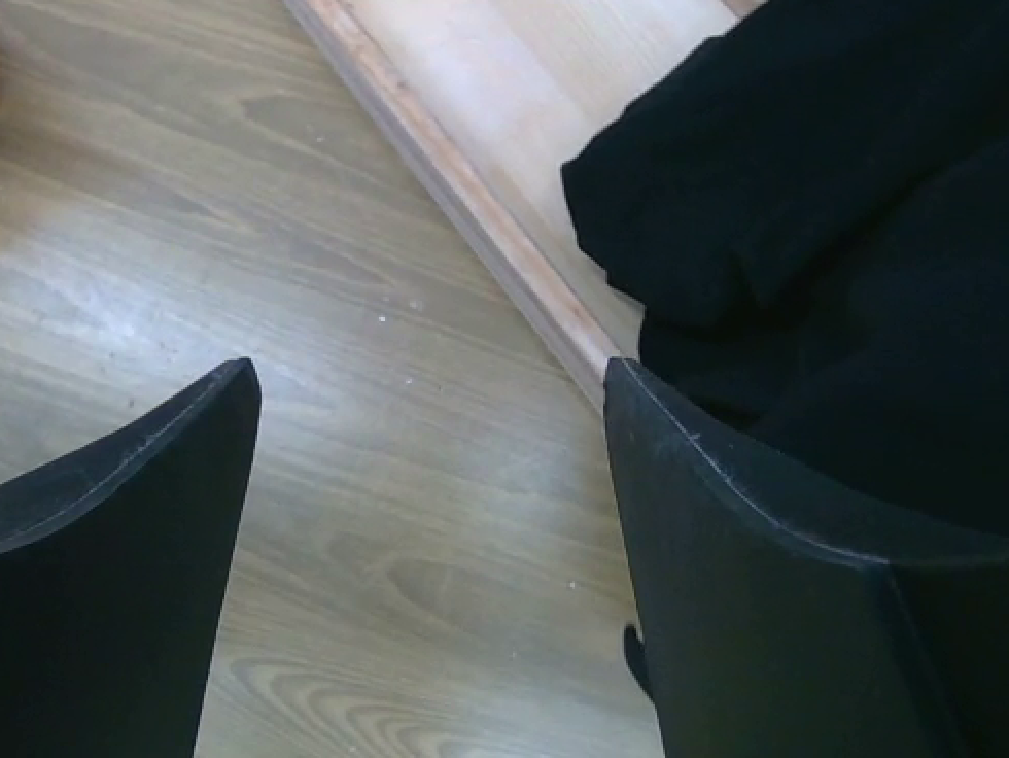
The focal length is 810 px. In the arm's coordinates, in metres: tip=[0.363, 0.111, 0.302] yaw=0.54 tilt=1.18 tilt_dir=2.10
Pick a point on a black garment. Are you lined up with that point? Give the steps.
Black garment: at (851, 211)
Going straight down, the gripper lands at: (440, 478)
Gap right in the image: about 0.142 m
Gap up in the image: about 0.074 m
Image right, in the arm's axes = (cos(yaw), sin(yaw)) = (cos(0.54), sin(0.54)) = (0.858, 0.514)
Image up, in the arm's axes = (-sin(yaw), cos(yaw)) = (-0.514, 0.858)
Move = gap right * image right + gap up * image up = 0.142 * (0.858, 0.514) + 0.074 * (-0.514, 0.858) = (0.084, 0.136) m
Target = tip + move = (0.363, 0.111) + (0.084, 0.136) = (0.447, 0.247) m
Length of the move = sqrt(0.084^2 + 0.136^2) = 0.160 m
Lined up (within 0.02 m)? 0.160 >= 0.02, so no
